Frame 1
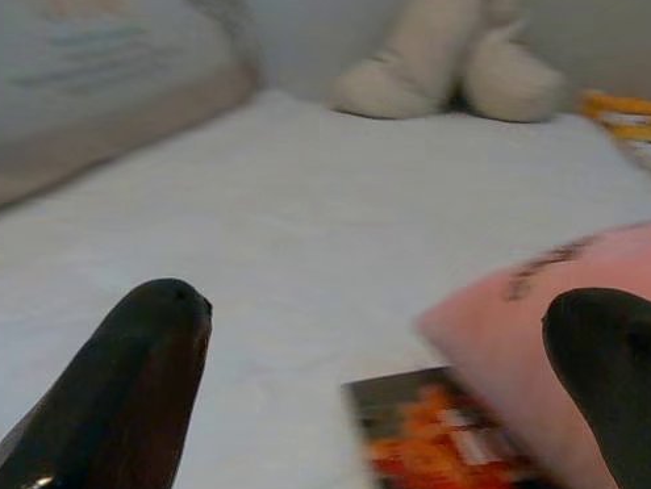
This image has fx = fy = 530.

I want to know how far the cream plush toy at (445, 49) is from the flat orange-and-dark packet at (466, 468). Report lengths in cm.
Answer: 93.1 centimetres
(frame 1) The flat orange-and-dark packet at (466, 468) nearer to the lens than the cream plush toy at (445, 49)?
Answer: Yes
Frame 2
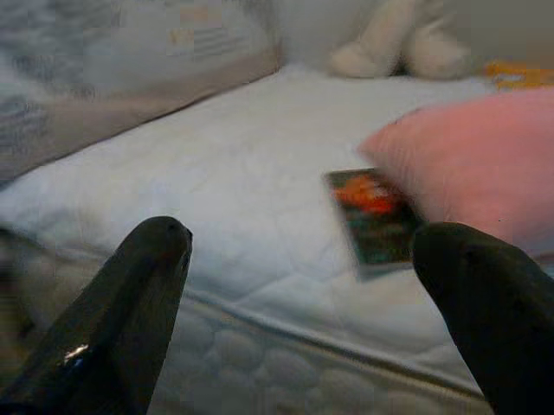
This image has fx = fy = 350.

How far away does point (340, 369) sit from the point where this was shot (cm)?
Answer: 34.5 centimetres
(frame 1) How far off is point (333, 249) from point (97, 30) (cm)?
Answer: 58.8 centimetres
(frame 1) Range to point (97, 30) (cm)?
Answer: 85.9 centimetres
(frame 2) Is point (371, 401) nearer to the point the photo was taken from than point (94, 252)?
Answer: Yes
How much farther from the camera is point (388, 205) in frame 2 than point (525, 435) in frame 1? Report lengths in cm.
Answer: 18.0 centimetres
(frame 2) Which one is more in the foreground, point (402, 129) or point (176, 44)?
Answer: Point (402, 129)
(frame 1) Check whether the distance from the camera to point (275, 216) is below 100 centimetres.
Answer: Yes
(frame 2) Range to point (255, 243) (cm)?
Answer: 40.8 centimetres
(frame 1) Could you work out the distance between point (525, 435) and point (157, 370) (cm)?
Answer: 22.7 centimetres
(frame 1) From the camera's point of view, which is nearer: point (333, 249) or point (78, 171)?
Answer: Point (333, 249)
